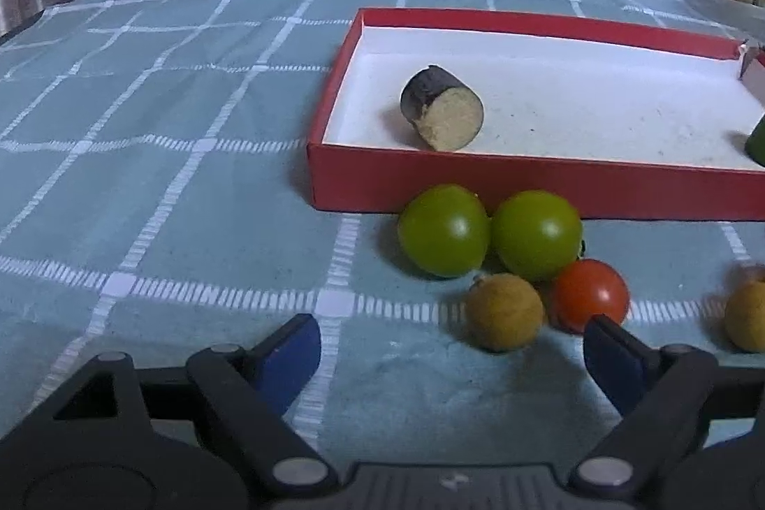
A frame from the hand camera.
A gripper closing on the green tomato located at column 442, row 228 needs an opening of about three centimetres.
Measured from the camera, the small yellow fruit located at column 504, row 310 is sixteen centimetres away.
